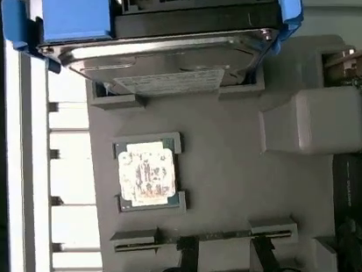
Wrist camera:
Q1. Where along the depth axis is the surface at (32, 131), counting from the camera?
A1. 30.3 cm

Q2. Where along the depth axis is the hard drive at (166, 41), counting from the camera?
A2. 14.1 cm

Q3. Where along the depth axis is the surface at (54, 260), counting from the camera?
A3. 30.0 cm

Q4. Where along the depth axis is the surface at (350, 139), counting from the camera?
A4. 14.1 cm

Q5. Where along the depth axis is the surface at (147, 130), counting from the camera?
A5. 28.6 cm

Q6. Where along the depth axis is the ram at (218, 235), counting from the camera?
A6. 27.3 cm

